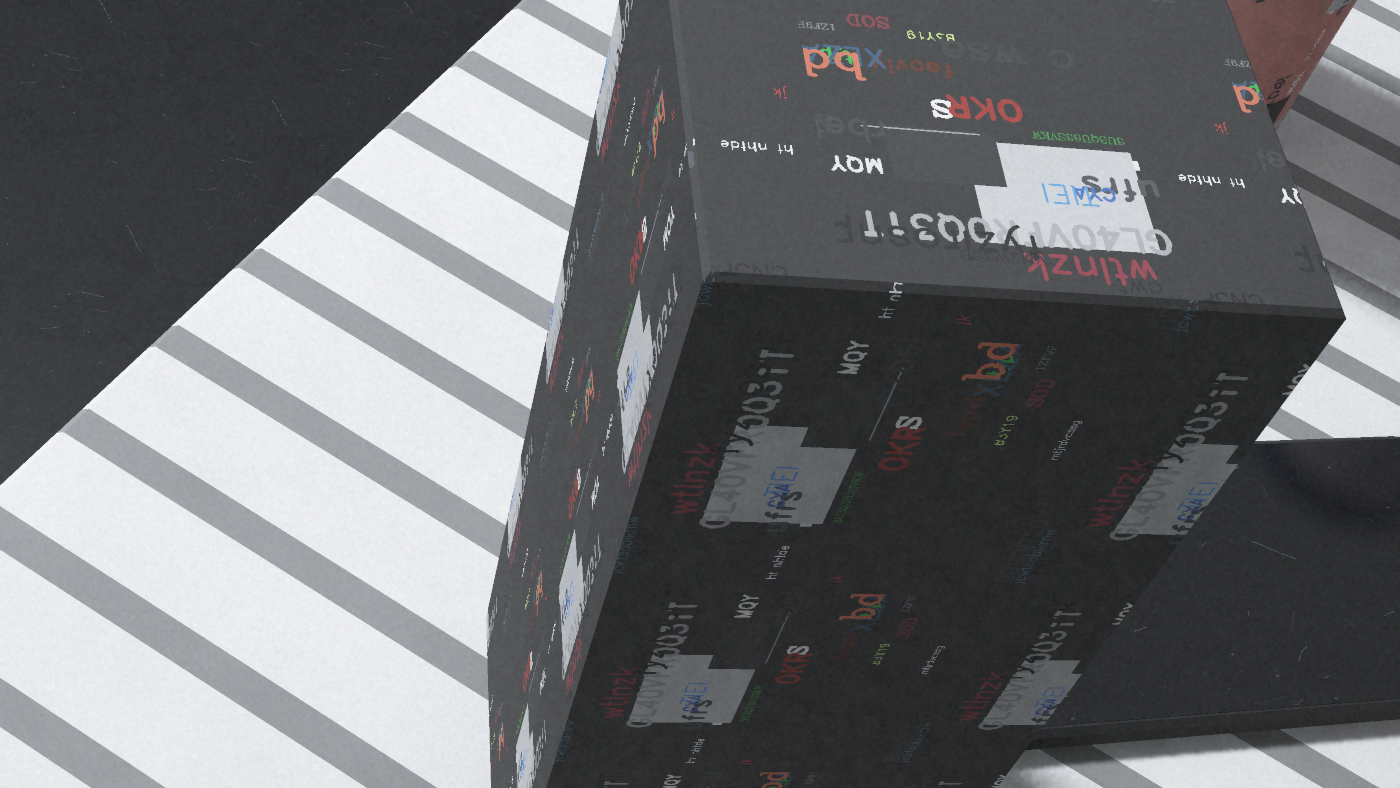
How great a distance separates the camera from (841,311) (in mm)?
205

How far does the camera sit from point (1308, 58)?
0.492 metres

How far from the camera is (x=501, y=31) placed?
50.0 cm

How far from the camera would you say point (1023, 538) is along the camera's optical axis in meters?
0.247

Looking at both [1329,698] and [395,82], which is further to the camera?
[395,82]

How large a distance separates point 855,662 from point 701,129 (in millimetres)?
94

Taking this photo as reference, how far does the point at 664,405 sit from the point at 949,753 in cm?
10.9

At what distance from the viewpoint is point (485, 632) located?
15.41 inches

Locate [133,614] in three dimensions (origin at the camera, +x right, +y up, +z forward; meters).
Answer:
(-0.114, -0.044, 0.378)

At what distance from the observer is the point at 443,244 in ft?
1.483

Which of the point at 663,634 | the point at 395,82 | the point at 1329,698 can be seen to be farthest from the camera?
the point at 395,82

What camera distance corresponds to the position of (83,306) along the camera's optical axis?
1574mm

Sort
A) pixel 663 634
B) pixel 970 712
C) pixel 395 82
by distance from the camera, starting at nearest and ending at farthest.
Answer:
pixel 663 634 < pixel 970 712 < pixel 395 82

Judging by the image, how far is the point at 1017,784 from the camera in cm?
39.5

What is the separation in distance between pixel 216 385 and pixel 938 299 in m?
0.249

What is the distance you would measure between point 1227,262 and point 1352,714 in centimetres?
23.3

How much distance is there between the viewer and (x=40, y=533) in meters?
0.385

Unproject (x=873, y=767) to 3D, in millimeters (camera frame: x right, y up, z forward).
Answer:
(28, -60, 300)

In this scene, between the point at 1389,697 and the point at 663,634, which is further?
the point at 1389,697

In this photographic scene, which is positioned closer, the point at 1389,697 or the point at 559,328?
the point at 559,328

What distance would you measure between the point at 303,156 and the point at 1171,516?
5.098 feet

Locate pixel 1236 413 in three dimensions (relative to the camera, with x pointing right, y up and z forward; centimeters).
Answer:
(6.5, -0.2, 22.8)

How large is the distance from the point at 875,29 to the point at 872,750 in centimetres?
12.1
